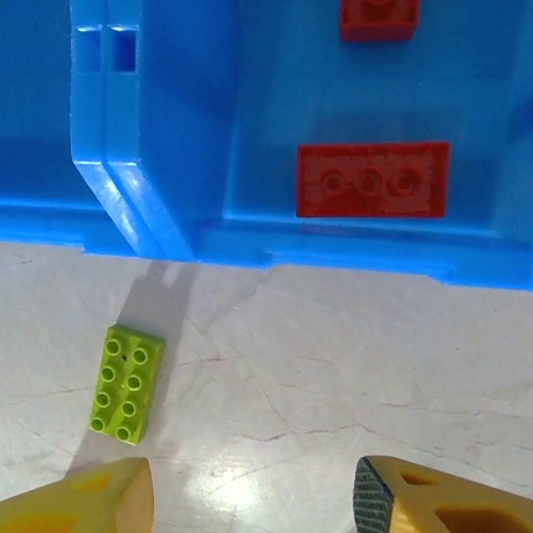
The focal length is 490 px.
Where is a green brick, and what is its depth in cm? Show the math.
Position in the image: (127, 383)
Endpoints: (114, 437), (137, 330)
Apparent size = √((137 - 114)² + (437 - 330)²) = 109 px
Real size ≈ 6.3 cm
Depth = focal length · real size / apparent size = 490 · 6.3 / 109 = 28.3 cm
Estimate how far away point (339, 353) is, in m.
0.255
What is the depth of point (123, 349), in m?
0.270
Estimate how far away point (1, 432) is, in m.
0.309
